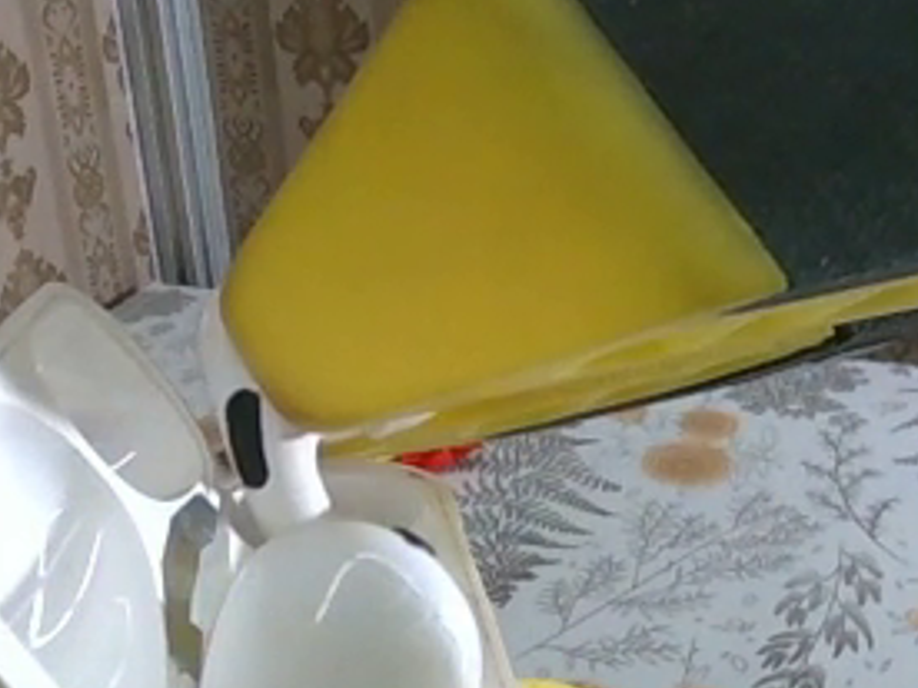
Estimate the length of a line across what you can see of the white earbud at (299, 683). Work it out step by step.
Physical size ≈ 1.4 cm
Edges: (201, 683), (477, 683)
Size in the image = 477 - 201 = 276 px
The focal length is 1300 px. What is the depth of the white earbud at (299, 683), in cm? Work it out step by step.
Depth = focal length · physical size / size in the image = 1300 · 1.4 / 276 = 6.6 cm
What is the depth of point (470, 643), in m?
0.067
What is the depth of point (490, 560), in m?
0.544
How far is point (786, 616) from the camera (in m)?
0.489
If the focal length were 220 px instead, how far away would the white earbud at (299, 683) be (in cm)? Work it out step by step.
Depth = focal length · physical size / size in the image = 220 · 1.4 / 276 = 1.1 cm
